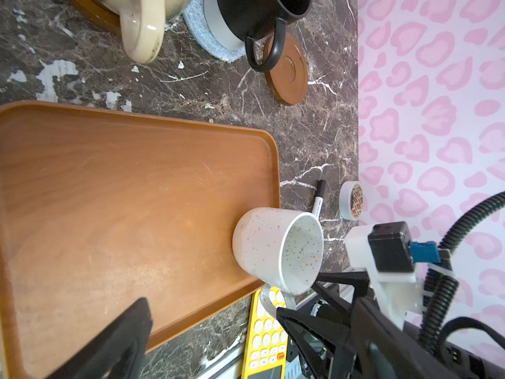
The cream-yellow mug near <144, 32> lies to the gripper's left.
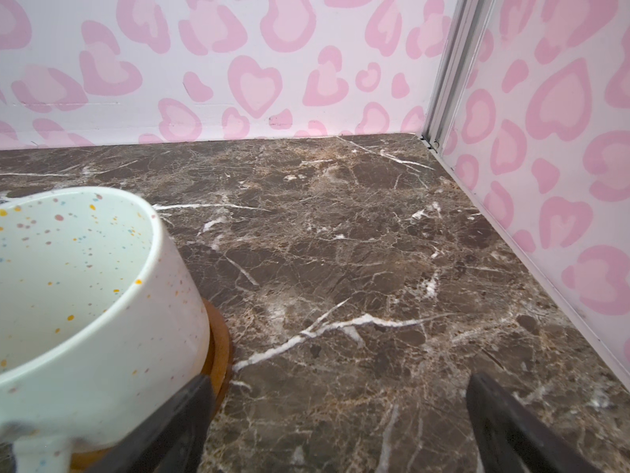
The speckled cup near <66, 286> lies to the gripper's left.
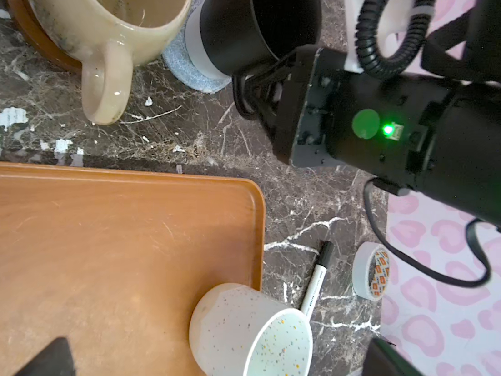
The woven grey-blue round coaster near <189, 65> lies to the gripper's left.
